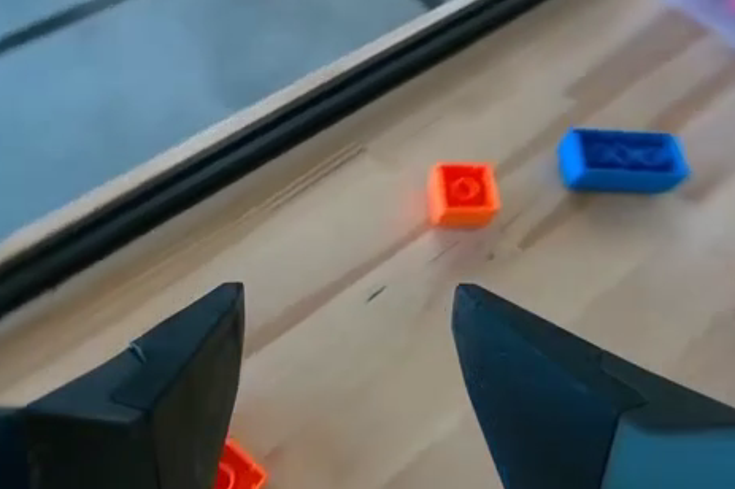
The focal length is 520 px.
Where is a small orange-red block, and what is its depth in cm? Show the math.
Pixel: (464, 192)
Edges: (427, 195), (499, 195)
Span in pixels = 499 - 427 = 72 px
True span ~ 4.0 cm
Distance from the camera = focal length * true span / span in pixels = 520 * 4.0 / 72 = 28.9 cm
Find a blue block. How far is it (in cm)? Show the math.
Pixel: (621, 159)
Edges: (622, 191), (624, 130)
Span in pixels = sqrt((624 - 622)**2 + (191 - 130)**2) = 61 px
True span ~ 3.6 cm
Distance from the camera = focal length * true span / span in pixels = 520 * 3.6 / 61 = 30.7 cm
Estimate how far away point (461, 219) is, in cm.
29.7
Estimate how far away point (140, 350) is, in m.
0.074
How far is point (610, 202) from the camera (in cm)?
31.5
